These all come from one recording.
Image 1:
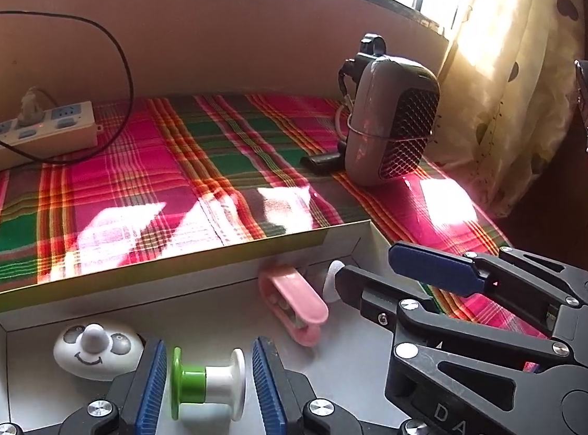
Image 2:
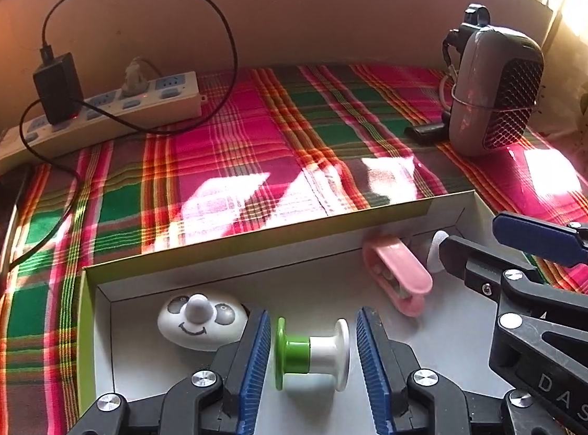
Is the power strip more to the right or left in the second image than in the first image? right
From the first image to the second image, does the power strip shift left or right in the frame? right
